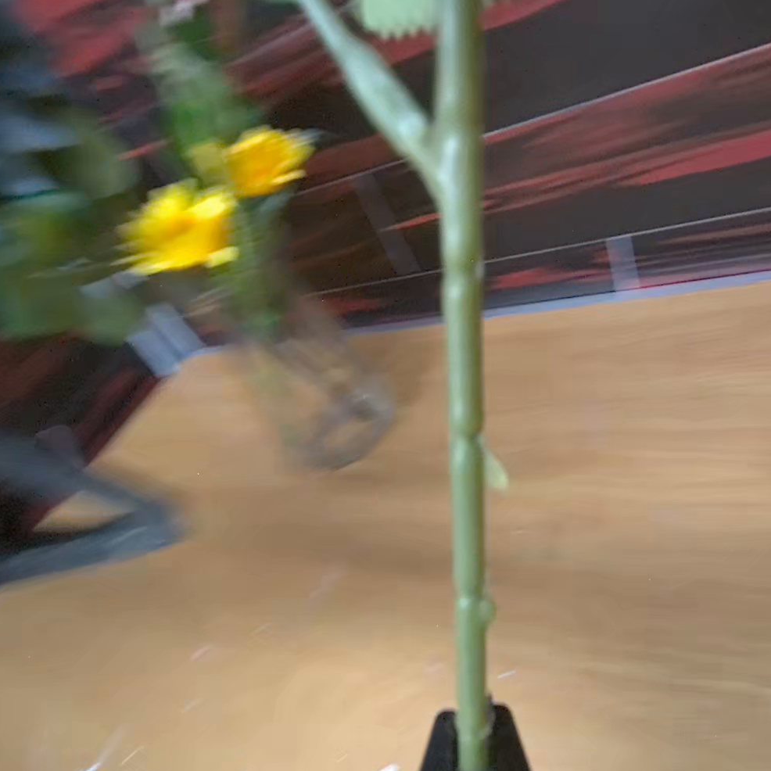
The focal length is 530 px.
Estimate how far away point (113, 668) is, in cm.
41.4
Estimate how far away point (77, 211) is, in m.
0.326
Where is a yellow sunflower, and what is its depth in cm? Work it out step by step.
Position in the image: (178, 235)
Endpoints: (121, 234), (231, 220)
Apparent size = sqrt((231 - 121)^2 + (234 - 220)^2) = 111 px
Real size ≈ 7.6 cm
Distance from the camera = focal length * real size / apparent size = 530 * 7.6 / 111 = 36.3 cm
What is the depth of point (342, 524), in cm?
42.7
